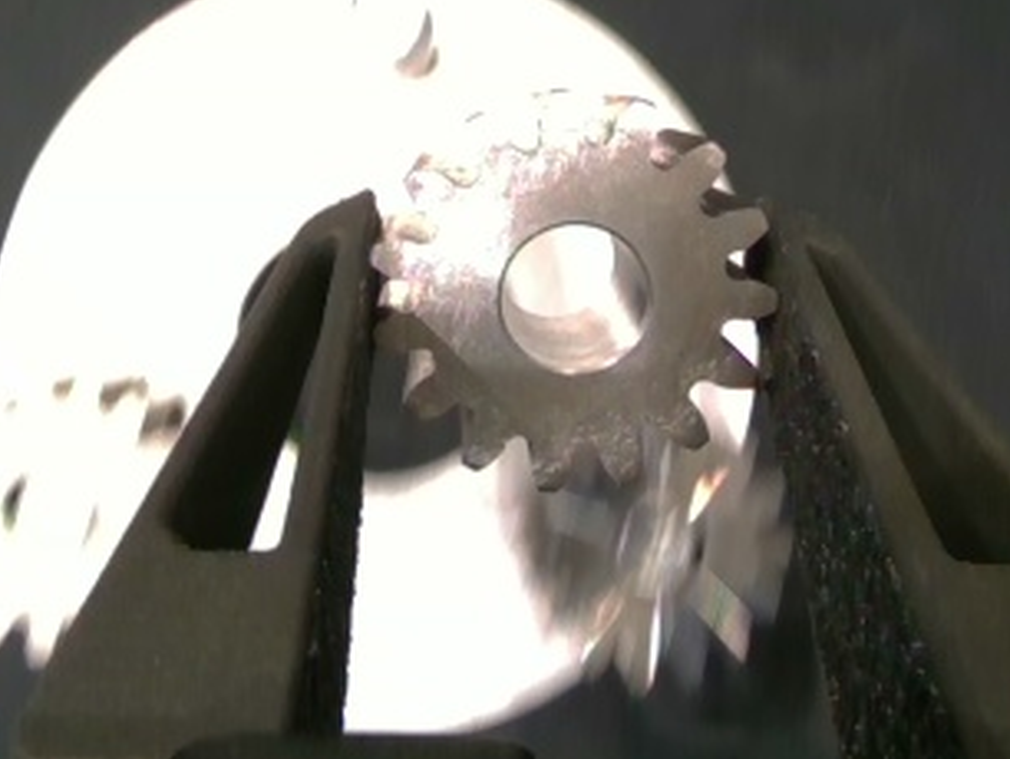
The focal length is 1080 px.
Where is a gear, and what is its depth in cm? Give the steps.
Position in the image: (556, 371)
Edges: (556, 93), (590, 461)
Size in the image = sqrt((590 - 556)^2 + (461 - 93)^2) = 370 px
Physical size ≈ 3.8 cm
Depth = focal length * physical size / size in the image = 1080 * 3.8 / 370 = 11.1 cm
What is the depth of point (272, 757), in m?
0.061
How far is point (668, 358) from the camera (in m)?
0.108
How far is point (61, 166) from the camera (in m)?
0.178
